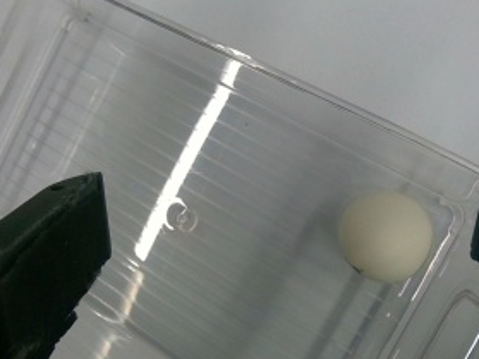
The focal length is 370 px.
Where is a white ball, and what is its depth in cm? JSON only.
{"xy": [385, 225], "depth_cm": 16.2}
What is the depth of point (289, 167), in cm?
20.3
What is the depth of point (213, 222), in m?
0.21
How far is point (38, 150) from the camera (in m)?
0.23
